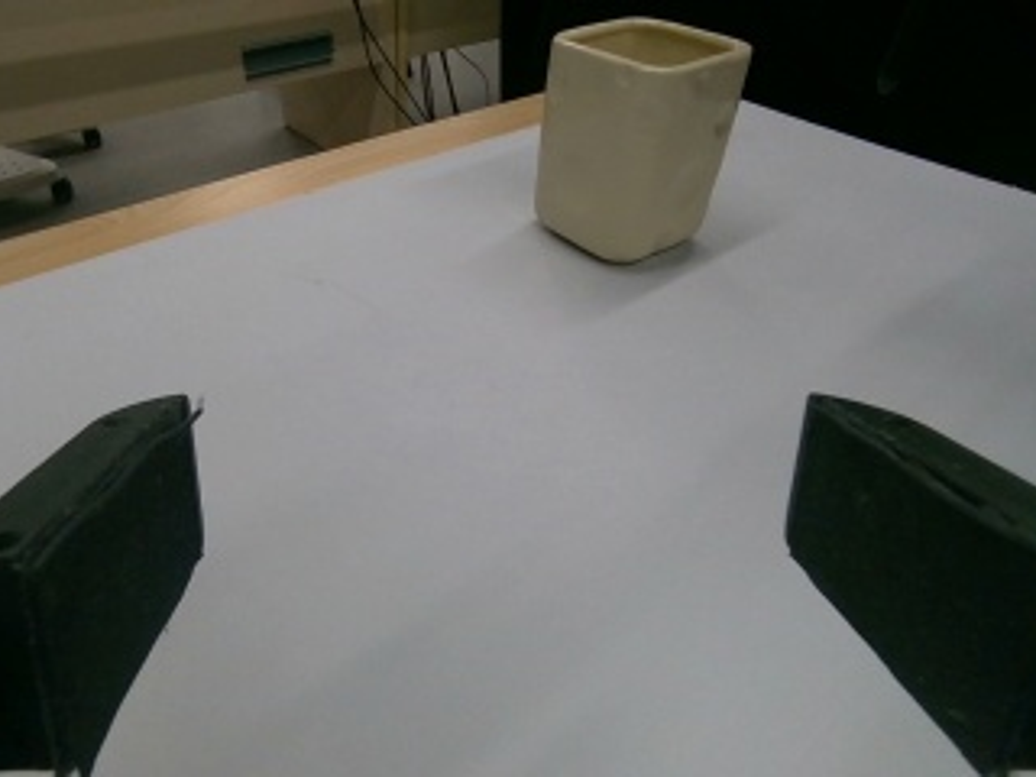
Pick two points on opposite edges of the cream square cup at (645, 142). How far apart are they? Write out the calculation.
Physical size ≈ 9.4 cm
Edges: (546, 118), (719, 161)
Size in pixels = √((719 - 546)² + (161 - 118)²) = 178 px
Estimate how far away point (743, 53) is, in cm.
34.3
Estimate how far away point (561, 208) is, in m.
0.40
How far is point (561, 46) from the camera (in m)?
0.35
